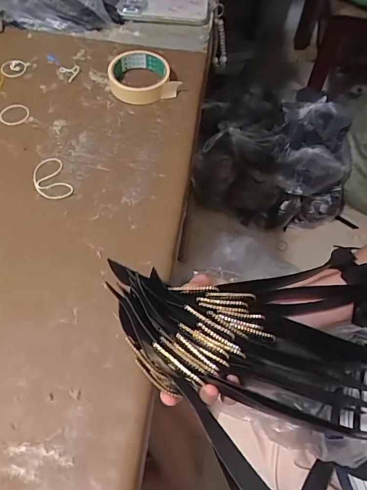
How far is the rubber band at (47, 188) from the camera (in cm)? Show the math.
Opposite edges: (42, 160), (59, 200)
Physical size ≈ 5.6 cm
Size in the image = √((59 − 42)² + (200 − 160)²) = 43 px
Focal length ≈ 390 px
Depth = focal length × physical size / size in the image = 390 × 5.6 / 43 = 50.8 cm
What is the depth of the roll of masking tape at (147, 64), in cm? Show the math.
Opposite edges: (109, 81), (181, 81)
Physical size ≈ 11.0 cm
Size in the image = 181 − 109 = 72 px
Depth = focal length × physical size / size in the image = 390 × 11.0 / 72 = 59.6 cm
